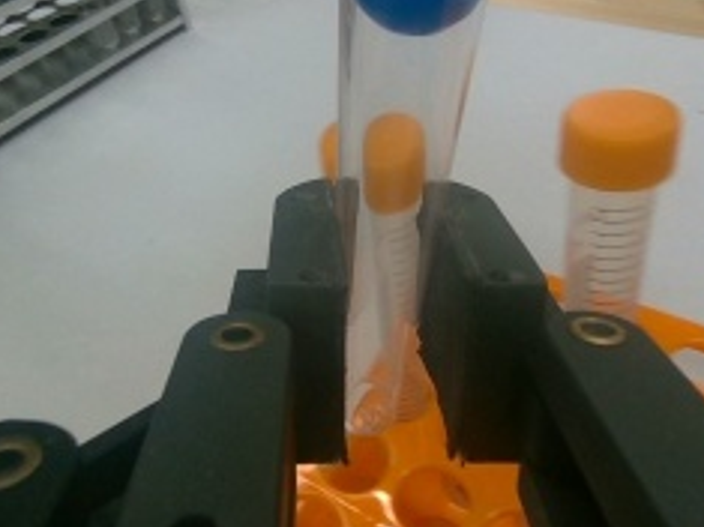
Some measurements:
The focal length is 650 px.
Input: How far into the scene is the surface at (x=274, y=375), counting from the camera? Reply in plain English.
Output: Maybe 67 millimeters.
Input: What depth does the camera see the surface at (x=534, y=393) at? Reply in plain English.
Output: Close to 79 millimeters.
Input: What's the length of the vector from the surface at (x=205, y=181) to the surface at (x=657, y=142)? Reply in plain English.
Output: About 259 millimeters, straight-line.
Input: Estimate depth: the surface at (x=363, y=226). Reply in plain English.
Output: Around 80 millimeters.
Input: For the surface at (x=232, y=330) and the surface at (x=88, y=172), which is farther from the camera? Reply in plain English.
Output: That would be the surface at (x=88, y=172).
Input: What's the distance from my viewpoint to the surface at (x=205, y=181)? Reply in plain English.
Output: It's 339 millimeters away.
